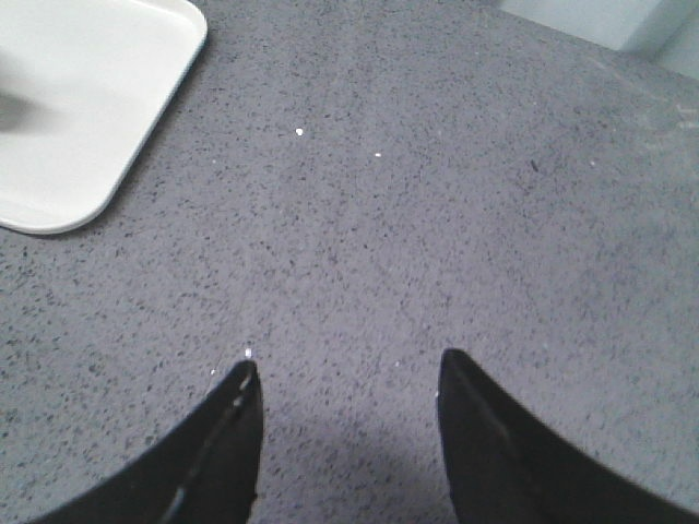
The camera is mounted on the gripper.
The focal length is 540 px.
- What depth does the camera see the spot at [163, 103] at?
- Around 35.2 cm.
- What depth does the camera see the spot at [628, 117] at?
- Around 47.2 cm.
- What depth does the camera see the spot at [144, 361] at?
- Around 27.6 cm.
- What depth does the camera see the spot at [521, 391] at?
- Around 31.2 cm.
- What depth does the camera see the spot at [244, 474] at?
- Around 9.3 cm.
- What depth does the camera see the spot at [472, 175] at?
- Around 39.6 cm.
